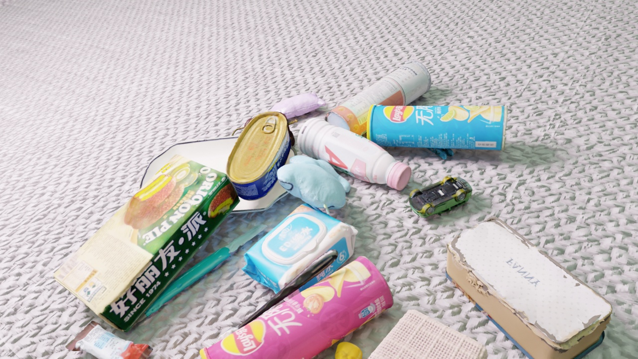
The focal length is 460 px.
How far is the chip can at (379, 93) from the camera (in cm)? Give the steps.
Edges: (334, 125), (426, 67)
Actual size parallel to the image plane ≈ 19.9 cm
Apparent size = √((426 - 334)² + (125 - 67)²) = 109 px
Distance = focal length × actual size / apparent size = 460 × 19.9 / 109 = 84.0 cm
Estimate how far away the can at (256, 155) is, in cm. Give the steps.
Edges: (279, 112), (239, 196)
Actual size parallel to the image plane ≈ 14.5 cm
Apparent size = √((279 - 239)² + (196 - 112)²) = 93 px
Distance = focal length × actual size / apparent size = 460 × 14.5 / 93 = 71.7 cm
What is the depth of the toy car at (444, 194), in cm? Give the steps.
Edges: (411, 208), (469, 184)
Actual size parallel to the image plane ≈ 9.0 cm
Apparent size = √((469 - 411)² + (208 - 184)²) = 63 px
Distance = focal length × actual size / apparent size = 460 × 9.0 / 63 = 65.7 cm
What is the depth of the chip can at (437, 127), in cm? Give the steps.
Edges: (367, 127), (505, 128)
Actual size parallel to the image plane ≈ 22.1 cm
Apparent size = √((505 - 367)² + (128 - 127)²) = 138 px
Distance = focal length × actual size / apparent size = 460 × 22.1 / 138 = 73.7 cm
